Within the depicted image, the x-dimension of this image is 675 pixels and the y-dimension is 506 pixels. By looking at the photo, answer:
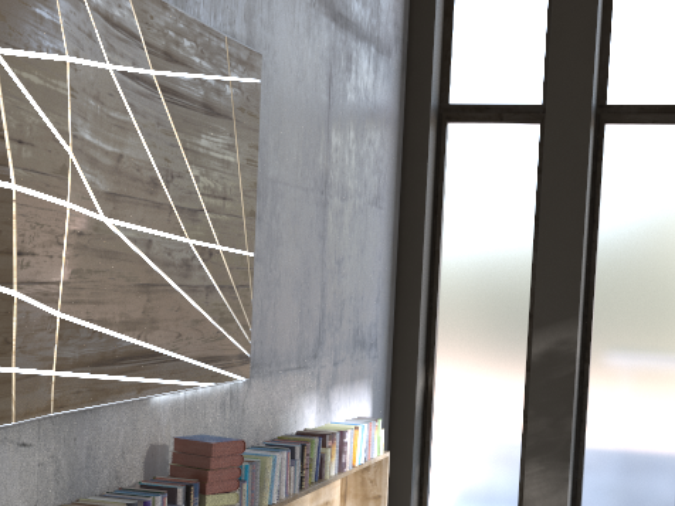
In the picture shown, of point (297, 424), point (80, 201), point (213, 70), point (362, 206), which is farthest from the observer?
point (362, 206)

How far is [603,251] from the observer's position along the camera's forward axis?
8436mm

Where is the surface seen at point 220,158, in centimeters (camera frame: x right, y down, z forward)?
(-51, -40, 547)

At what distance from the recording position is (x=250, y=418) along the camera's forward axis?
5.98 metres

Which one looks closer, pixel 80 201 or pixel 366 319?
pixel 80 201

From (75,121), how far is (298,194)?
2766 millimetres

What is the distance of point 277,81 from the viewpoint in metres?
6.19

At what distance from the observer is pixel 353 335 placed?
760 centimetres

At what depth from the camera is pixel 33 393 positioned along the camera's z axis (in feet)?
12.8

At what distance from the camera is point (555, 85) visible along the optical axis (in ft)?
27.1

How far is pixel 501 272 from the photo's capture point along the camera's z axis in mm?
8644

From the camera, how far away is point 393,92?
8.26 metres

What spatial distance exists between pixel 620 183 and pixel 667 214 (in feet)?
1.23

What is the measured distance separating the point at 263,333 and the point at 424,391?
286cm

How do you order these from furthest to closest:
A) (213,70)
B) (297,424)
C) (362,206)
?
(362,206)
(297,424)
(213,70)

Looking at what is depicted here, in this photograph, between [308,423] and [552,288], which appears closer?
[308,423]

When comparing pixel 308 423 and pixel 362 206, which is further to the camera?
pixel 362 206

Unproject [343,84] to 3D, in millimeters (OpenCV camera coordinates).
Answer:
(37, -950, 7227)

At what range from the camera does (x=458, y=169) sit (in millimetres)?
8753

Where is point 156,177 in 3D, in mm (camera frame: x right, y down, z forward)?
(-684, -279, 4771)

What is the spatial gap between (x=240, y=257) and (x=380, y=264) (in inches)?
99.3

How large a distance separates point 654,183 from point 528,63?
1190mm

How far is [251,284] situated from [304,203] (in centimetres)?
90
